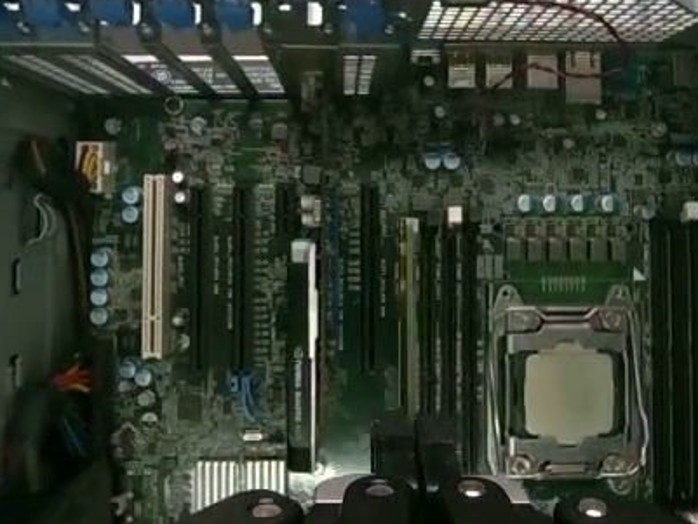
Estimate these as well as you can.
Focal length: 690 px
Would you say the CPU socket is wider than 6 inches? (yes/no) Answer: No
